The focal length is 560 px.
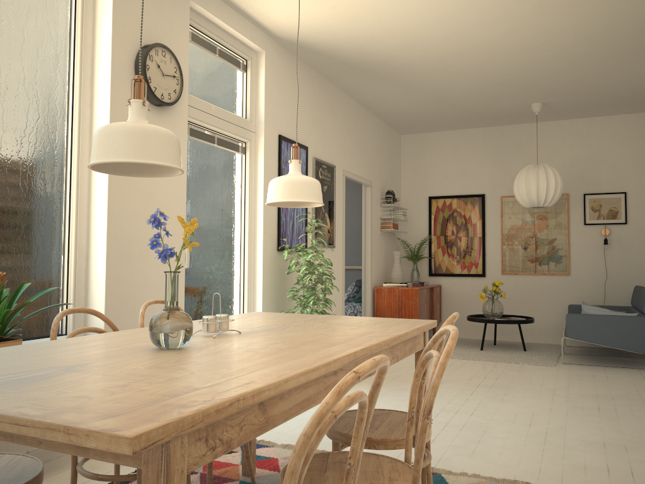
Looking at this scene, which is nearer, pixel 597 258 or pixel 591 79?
pixel 591 79

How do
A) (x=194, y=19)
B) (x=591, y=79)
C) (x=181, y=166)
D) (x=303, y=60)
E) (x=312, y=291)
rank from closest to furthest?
(x=181, y=166), (x=194, y=19), (x=312, y=291), (x=303, y=60), (x=591, y=79)

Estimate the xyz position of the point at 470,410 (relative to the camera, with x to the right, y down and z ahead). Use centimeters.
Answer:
(102, 118, 383)

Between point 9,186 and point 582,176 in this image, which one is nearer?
point 9,186

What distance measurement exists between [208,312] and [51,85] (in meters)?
1.85

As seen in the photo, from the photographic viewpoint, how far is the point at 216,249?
4156 mm

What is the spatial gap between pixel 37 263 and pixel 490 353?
4.87 m

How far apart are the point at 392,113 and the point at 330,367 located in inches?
238

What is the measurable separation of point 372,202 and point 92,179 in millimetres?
4342

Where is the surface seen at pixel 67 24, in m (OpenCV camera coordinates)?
(-1.38, -1.15, 3.02)

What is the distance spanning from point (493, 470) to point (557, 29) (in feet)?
11.5

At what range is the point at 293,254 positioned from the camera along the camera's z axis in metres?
5.01

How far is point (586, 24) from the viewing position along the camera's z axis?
4415 millimetres

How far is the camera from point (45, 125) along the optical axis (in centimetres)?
289

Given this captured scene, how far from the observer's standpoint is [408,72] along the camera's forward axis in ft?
18.2

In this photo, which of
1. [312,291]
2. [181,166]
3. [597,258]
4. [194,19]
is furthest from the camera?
[597,258]

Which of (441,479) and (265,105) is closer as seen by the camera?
(441,479)

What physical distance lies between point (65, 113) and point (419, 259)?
556 centimetres

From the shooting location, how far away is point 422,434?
4.44ft

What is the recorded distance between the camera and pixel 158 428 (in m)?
0.80

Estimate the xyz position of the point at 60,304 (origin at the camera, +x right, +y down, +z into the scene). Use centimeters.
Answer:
(-120, 31, 256)

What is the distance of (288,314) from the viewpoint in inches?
102

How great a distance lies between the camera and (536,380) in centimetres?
486
